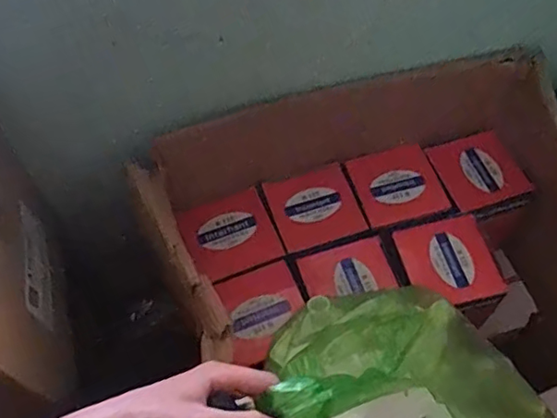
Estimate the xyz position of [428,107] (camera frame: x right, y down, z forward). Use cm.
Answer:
(20.6, -13.9, 78.8)

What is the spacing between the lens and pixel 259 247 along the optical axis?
0.78 meters

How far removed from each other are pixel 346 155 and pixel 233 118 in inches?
7.70

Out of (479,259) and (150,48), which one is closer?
(150,48)

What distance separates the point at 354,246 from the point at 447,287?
132mm

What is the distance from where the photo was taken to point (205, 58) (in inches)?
25.01

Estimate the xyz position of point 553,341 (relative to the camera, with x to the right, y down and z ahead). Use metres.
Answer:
(0.411, 0.198, 0.852)

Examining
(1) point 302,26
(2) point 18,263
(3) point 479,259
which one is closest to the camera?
(2) point 18,263

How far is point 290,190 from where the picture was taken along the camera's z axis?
2.681ft

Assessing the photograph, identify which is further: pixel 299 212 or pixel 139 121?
pixel 299 212

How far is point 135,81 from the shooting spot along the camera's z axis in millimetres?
632

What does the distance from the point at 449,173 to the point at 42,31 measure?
0.56 metres

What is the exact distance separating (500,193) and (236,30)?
43.7cm

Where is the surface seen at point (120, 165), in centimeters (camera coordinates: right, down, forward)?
(-18.8, -5.1, 68.7)

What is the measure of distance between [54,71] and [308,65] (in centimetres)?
28.3

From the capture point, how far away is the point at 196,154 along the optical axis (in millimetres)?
731

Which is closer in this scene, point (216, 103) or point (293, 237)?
point (216, 103)

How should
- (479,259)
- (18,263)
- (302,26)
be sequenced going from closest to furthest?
(18,263) → (302,26) → (479,259)

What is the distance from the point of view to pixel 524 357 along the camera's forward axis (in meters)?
0.87

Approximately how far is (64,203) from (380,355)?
40.8 cm

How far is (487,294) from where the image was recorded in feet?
2.39

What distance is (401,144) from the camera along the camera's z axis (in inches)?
32.96

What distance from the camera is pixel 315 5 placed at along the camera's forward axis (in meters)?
0.62
